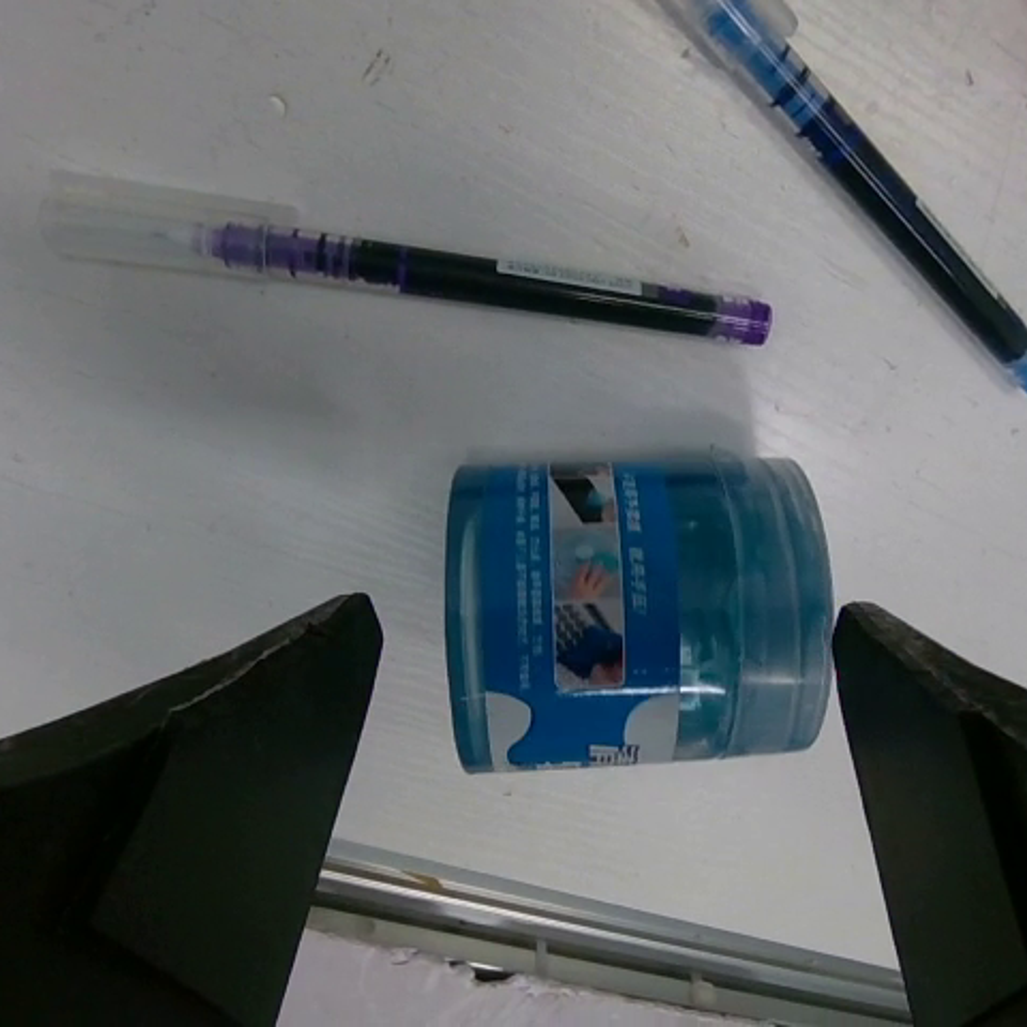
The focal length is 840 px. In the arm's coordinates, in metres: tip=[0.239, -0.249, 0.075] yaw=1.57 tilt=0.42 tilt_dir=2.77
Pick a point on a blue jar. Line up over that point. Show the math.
Blue jar: pixel (638, 610)
Spot straight below the gripper: (601, 611)
Gap right in the image: about 0.006 m
Gap up in the image: about -0.001 m
Image right, in the arm's axes = (cos(yaw), sin(yaw)) = (cos(1.57), sin(1.57)) = (0.001, 1.000)
Image up, in the arm's axes = (-sin(yaw), cos(yaw)) = (-1.000, 0.001)
Move = gap right * image right + gap up * image up = 0.006 * (0.001, 1.000) + (-0.001) * (-1.000, 0.001) = (0.001, 0.006) m
Target = tip + move = (0.239, -0.249) + (0.001, 0.006) = (0.240, -0.243) m
Length of the move = sqrt(0.001^2 + 0.006^2) = 0.006 m
Lined up already (within 0.02 m)? 0.006 < 0.02, so yes
